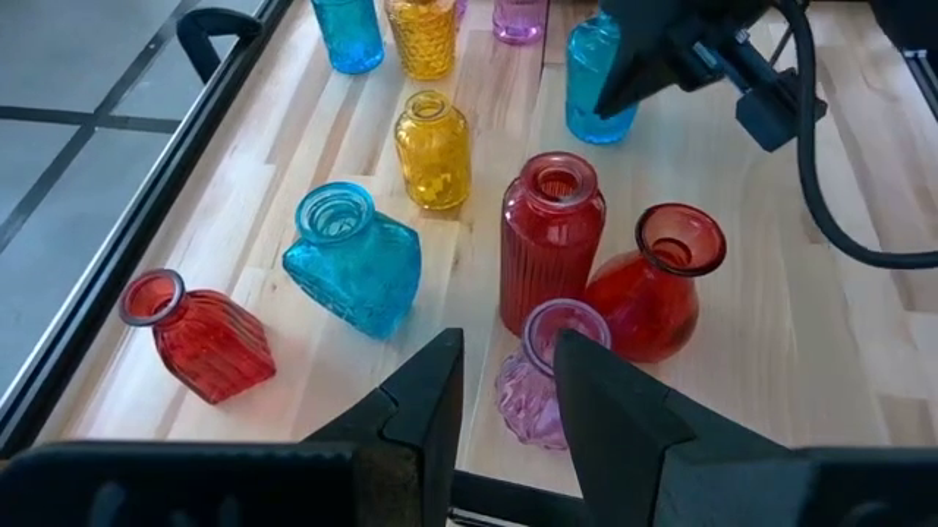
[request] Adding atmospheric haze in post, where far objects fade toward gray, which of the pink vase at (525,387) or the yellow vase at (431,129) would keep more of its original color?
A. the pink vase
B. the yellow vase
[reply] A
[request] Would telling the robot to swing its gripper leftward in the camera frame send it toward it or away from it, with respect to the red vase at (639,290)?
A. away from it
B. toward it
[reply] A
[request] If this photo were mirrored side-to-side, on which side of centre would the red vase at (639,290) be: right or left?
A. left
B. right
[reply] A
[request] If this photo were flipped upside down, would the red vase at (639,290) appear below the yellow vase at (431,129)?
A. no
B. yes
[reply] A
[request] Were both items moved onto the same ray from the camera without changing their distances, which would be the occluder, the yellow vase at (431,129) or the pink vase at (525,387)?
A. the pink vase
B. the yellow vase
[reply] A
